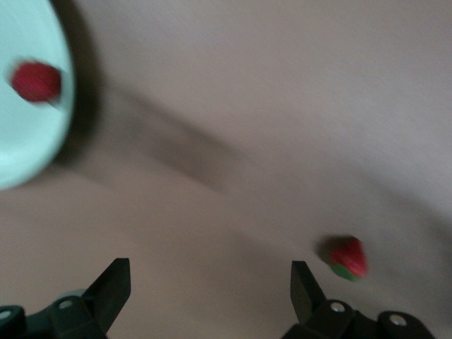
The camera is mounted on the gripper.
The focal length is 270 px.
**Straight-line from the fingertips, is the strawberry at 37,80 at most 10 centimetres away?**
no

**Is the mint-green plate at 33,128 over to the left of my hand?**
yes

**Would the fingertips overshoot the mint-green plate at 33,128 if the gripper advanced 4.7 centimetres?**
no

